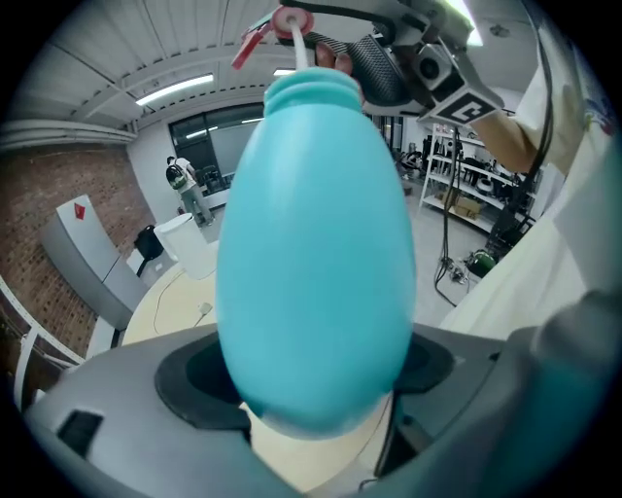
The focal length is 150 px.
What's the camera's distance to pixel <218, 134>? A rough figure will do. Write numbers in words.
three hundred four centimetres
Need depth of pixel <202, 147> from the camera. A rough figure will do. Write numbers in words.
three hundred two centimetres
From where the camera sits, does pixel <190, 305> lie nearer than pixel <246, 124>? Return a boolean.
true
